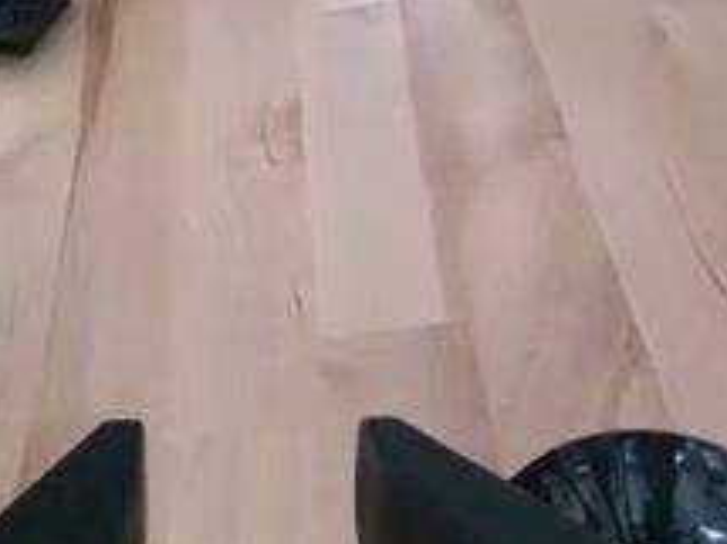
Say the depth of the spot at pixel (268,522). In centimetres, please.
30.3 centimetres.
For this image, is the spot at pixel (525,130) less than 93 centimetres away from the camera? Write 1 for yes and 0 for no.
1
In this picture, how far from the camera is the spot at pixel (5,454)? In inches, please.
13.0 inches.
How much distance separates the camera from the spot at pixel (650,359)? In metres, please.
0.329 metres.
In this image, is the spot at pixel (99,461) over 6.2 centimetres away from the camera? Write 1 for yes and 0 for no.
1
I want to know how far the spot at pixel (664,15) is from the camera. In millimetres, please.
448 millimetres.
